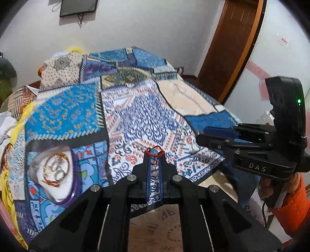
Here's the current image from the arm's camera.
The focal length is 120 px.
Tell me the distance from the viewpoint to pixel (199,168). 16.1 cm
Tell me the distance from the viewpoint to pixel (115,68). 58.9 cm
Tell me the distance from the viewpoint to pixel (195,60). 190.9 cm
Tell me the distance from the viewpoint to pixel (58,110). 22.8 cm
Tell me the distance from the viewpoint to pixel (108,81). 40.3 cm
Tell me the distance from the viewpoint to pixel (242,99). 96.7 cm
